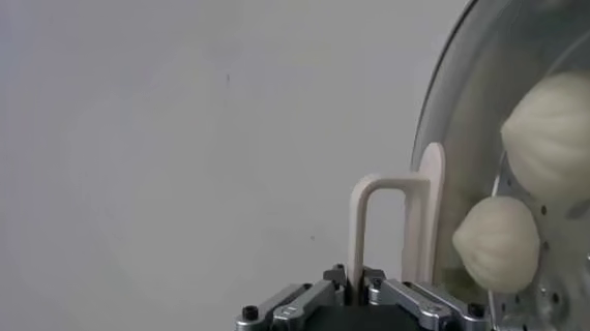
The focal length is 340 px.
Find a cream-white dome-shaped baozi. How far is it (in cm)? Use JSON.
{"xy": [569, 126], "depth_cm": 18.4}
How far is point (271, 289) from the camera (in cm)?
53.8
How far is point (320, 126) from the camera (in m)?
0.499
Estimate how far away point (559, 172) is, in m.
0.195
